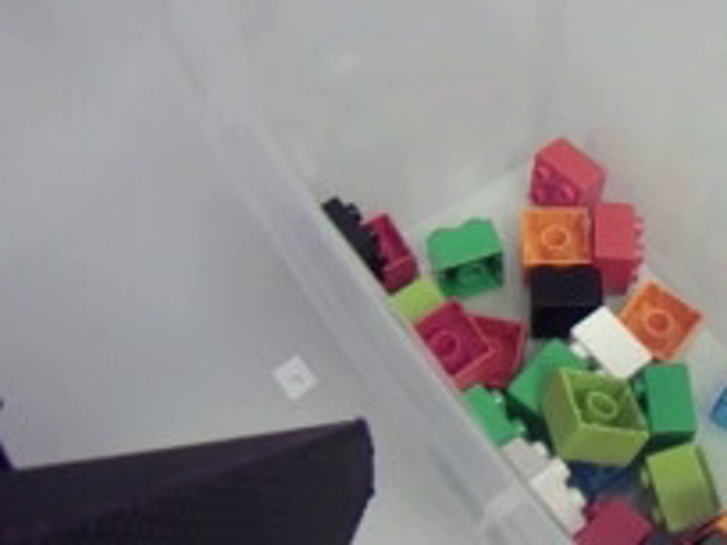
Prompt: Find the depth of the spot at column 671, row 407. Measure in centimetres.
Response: roughly 30.5 centimetres

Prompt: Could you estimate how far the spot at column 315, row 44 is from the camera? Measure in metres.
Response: roughly 0.313 metres

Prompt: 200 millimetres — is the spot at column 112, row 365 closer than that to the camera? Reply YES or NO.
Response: NO

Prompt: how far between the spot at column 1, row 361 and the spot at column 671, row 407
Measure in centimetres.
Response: roughly 34.3 centimetres

